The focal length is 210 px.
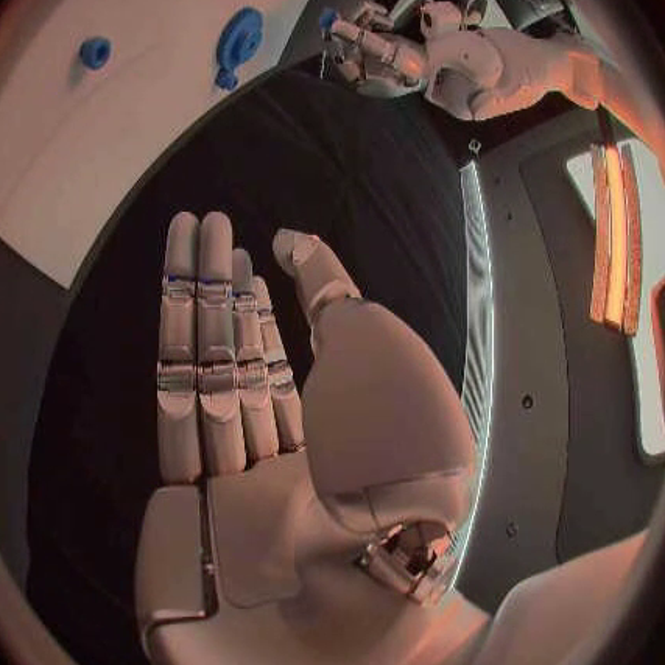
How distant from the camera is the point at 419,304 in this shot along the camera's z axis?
106.2cm

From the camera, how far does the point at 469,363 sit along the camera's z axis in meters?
1.349

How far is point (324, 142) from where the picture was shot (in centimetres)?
75.3

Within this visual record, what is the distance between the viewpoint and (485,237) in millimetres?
1683

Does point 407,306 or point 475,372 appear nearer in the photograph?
point 407,306

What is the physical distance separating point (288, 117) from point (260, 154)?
0.234m

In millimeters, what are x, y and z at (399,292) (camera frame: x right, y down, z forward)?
(318, -152, 961)

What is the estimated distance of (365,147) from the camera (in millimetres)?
913

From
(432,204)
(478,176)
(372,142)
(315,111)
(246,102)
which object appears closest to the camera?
(246,102)

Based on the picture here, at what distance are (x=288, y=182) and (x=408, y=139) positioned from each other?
1185 mm

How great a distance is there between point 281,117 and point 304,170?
0.702ft

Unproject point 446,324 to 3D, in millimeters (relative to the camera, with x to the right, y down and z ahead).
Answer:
(732, -37, 1241)

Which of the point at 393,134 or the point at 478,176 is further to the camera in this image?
the point at 478,176

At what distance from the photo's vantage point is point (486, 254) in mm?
1630

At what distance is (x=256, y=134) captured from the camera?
56.4 centimetres

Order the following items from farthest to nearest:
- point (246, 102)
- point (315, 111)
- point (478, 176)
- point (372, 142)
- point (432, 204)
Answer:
point (478, 176) → point (432, 204) → point (372, 142) → point (315, 111) → point (246, 102)

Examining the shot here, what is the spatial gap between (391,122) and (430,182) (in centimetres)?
46.7

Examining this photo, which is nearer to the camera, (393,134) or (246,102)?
(246,102)

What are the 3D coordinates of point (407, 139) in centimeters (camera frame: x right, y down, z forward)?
(56.6, -111.1, 122.0)

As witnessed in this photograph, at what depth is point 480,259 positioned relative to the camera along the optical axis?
1.624m

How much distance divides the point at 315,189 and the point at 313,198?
3.8 centimetres

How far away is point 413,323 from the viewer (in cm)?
100.8

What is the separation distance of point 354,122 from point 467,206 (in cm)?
169.9
